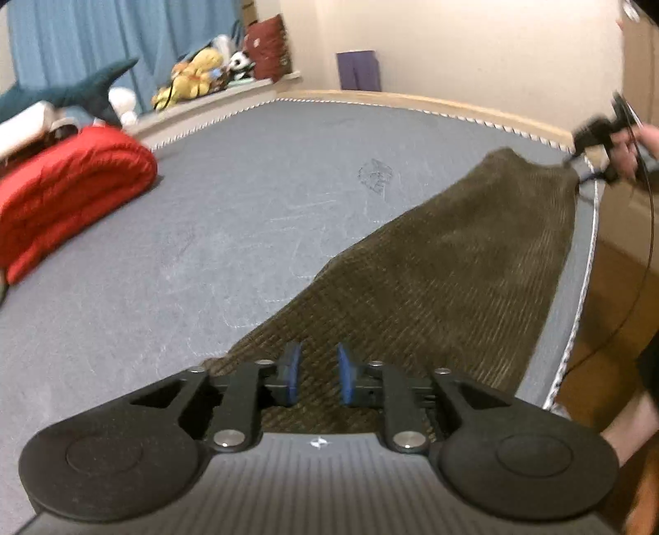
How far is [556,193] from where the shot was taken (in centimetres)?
43.5

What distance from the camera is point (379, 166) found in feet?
2.06

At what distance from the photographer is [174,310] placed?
390 millimetres

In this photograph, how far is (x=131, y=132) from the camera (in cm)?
106.2

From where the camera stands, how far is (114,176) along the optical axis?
669 millimetres

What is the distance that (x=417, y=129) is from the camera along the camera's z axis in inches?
31.62

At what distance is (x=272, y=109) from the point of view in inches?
51.04

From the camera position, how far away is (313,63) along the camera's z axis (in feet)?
4.90

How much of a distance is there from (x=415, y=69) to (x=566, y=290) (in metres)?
1.37

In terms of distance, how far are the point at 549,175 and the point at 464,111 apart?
0.49 m

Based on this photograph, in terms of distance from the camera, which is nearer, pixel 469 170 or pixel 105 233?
pixel 469 170

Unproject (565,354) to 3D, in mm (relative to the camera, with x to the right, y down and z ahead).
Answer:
(267, 87, 252)

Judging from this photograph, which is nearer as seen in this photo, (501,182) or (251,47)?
(501,182)

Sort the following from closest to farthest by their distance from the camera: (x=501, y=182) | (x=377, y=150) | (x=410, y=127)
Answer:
1. (x=501, y=182)
2. (x=377, y=150)
3. (x=410, y=127)

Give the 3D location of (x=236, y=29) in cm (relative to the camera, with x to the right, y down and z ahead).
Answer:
(-62.4, -175.0, 159.1)

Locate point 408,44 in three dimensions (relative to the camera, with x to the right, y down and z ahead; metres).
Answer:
(0.412, -1.127, 1.142)

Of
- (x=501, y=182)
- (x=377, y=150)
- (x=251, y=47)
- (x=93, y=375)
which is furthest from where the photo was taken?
(x=251, y=47)

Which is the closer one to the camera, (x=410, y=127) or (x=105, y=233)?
(x=105, y=233)

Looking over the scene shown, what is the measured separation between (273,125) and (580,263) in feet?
3.46

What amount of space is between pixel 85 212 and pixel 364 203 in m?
0.75

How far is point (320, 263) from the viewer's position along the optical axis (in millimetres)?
419

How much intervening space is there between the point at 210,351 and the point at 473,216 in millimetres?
397

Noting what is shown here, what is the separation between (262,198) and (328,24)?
151.9 centimetres
